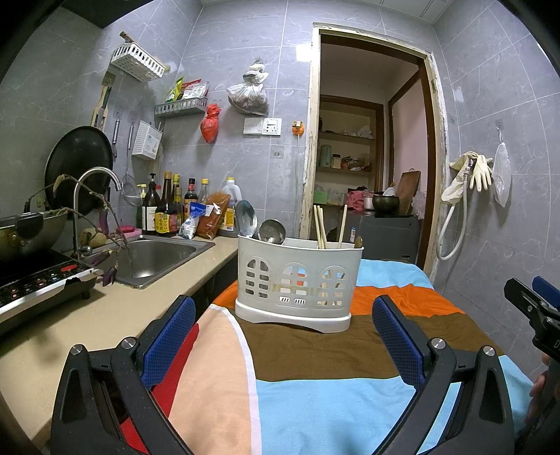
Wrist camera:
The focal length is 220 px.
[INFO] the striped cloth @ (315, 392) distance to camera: 17.7 cm
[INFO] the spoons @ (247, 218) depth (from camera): 31.8 cm
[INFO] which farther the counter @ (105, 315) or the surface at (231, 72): The surface at (231, 72)
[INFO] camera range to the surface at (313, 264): 28.3 cm
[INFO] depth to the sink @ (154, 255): 73.0 cm
